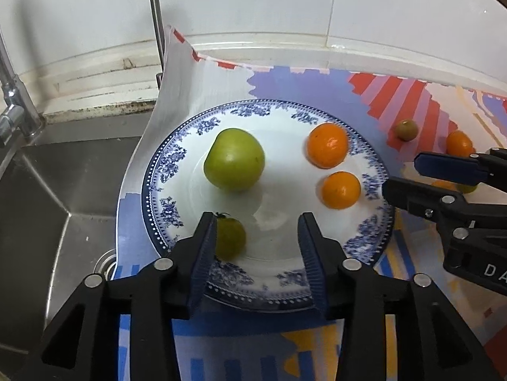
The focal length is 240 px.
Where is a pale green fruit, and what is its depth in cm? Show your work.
Pixel: (235, 162)
Edge pixels: (222, 188), (249, 133)
Size in pixels = sqrt((249 - 222)^2 + (188 - 133)^2) = 61 px
Actual size ≈ 4.7 cm
Distance from the camera = focal length * actual size / size in pixels = 240 * 4.7 / 61 = 18.5 cm
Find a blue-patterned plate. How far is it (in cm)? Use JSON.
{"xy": [265, 278], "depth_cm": 14.8}
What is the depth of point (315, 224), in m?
0.105
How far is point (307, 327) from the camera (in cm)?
13.1
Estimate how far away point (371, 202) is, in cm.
19.2
